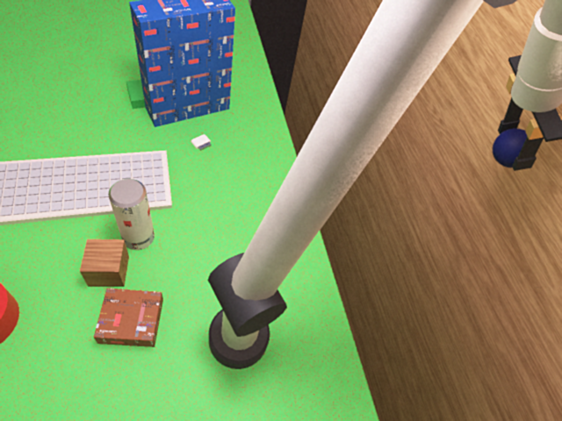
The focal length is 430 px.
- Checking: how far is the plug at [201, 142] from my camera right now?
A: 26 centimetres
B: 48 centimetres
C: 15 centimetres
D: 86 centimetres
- D
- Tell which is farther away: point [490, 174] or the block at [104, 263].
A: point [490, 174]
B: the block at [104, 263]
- A
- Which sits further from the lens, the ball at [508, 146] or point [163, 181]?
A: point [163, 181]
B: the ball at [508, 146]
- A
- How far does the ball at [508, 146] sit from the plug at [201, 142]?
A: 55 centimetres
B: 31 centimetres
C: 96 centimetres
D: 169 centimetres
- A
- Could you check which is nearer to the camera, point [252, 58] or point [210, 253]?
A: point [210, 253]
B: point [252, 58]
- A
